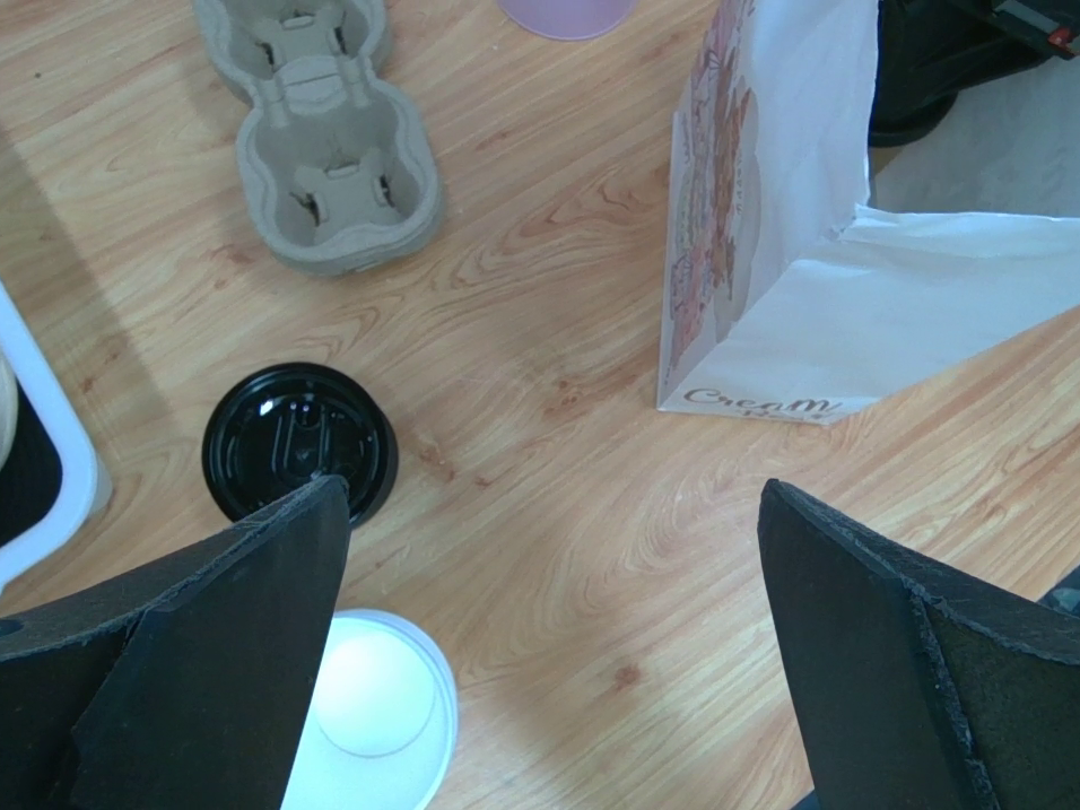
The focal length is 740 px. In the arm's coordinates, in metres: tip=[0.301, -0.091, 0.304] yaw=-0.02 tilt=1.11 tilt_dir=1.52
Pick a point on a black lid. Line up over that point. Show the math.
Black lid: at (298, 443)
Where the gripper would land: (525, 559)
Error right in the picture ~ -0.115 m
Error up in the picture ~ 0.051 m
Picture right, in the arm's axes = (cos(yaw), sin(yaw)) = (cos(-0.02), sin(-0.02)) = (1.000, -0.020)
Picture up, in the arm's axes = (-sin(yaw), cos(yaw)) = (0.020, 1.000)
Move = error right * picture right + error up * picture up = -0.115 * (1.000, -0.020) + 0.051 * (0.020, 1.000) = (-0.114, 0.053) m
Goal = tip + move = (0.301, -0.091) + (-0.114, 0.053) = (0.187, -0.038) m
Length of the move = sqrt((-0.114)**2 + 0.053**2) = 0.126 m
Lined up to begin with (within 0.02 m)? 0.126 >= 0.02, so no
